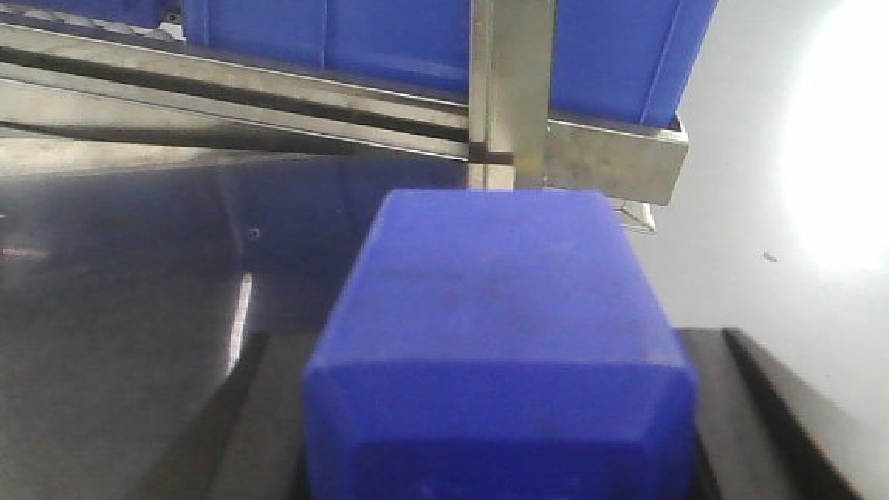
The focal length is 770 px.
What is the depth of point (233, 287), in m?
0.474
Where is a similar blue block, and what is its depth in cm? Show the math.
Pixel: (501, 378)
Edges: (305, 380), (694, 380)
Size in pixels = 694 - 305 = 389 px
Real size ≈ 3.9 cm
Distance from the camera = focal length · real size / size in pixels = 770 · 3.9 / 389 = 7.7 cm
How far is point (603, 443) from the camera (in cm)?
7.5
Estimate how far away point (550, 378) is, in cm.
7.7
